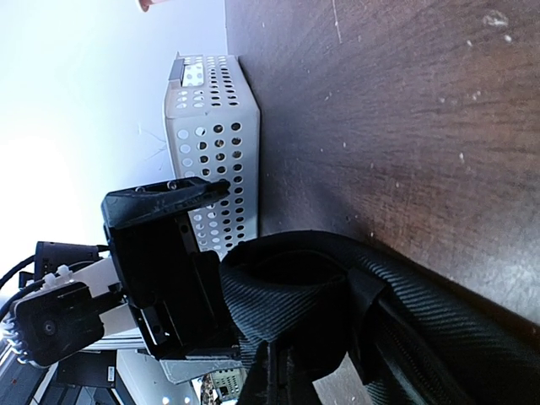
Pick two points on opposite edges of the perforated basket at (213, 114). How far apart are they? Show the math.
Real span ~ 8.1 cm
Edges: (170, 156), (257, 156)
Span in pixels = 257 - 170 = 87 px
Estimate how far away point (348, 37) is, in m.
0.080
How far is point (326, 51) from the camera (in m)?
0.097
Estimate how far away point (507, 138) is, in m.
0.035
